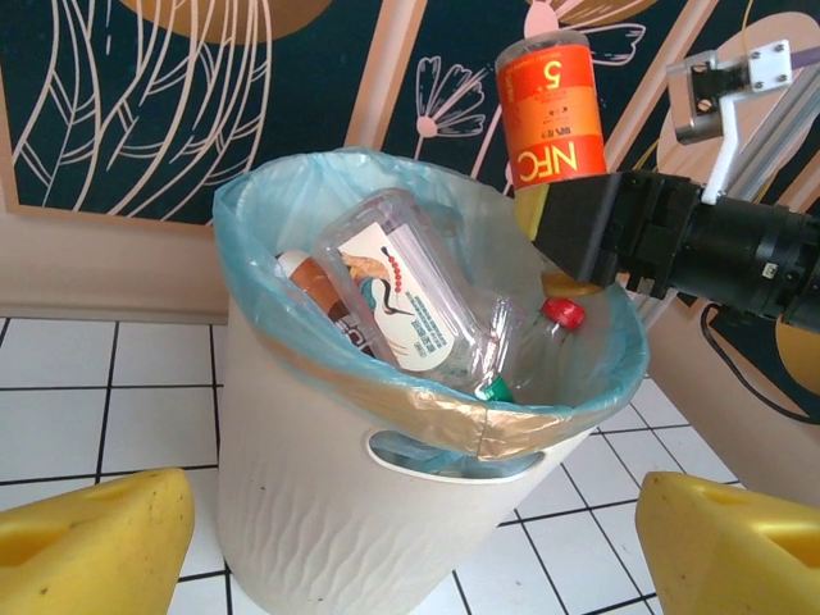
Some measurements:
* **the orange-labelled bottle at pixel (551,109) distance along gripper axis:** 25 cm.
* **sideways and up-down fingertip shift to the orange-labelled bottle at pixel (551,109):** Right: 8 cm and up: 5 cm.
